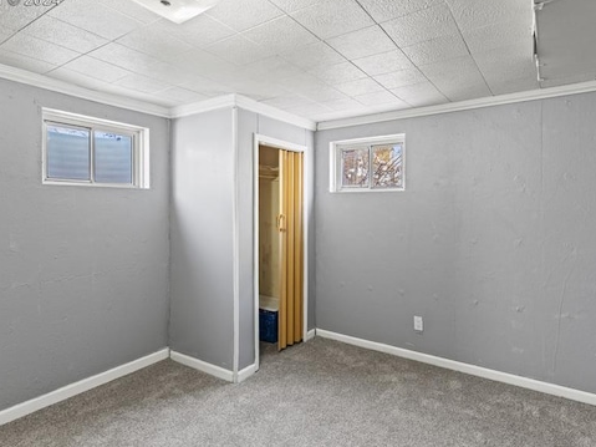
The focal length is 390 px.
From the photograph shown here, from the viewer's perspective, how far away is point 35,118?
8.85 feet

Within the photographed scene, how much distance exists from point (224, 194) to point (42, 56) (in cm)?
146

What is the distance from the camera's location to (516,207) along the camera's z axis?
301 cm

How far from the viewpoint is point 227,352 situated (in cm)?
321

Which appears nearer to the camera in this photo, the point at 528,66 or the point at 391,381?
the point at 528,66

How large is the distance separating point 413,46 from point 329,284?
255 centimetres

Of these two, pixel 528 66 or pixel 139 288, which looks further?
pixel 139 288

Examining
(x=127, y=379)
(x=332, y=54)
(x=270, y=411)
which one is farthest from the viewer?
(x=127, y=379)

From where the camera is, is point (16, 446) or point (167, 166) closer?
point (16, 446)

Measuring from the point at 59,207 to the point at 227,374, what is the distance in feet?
5.91

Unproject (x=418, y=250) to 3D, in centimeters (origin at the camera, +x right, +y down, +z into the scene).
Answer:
(110, 25, 350)

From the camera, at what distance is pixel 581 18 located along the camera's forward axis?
1.63 m

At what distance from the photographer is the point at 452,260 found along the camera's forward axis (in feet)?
10.9

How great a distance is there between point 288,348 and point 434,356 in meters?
1.39

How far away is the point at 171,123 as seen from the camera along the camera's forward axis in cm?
360

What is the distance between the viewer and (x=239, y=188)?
3184 millimetres

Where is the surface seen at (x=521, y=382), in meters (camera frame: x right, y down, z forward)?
(1.75, 1.25, 2.99)

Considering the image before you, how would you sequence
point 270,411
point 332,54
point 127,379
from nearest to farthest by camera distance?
point 332,54, point 270,411, point 127,379

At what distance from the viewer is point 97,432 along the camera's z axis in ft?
7.99

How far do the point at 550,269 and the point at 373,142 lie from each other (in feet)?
6.16

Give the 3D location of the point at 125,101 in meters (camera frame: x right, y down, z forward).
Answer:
(-1.41, -0.99, 3.20)

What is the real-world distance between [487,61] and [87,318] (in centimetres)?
332

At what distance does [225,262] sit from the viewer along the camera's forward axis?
3.23 metres
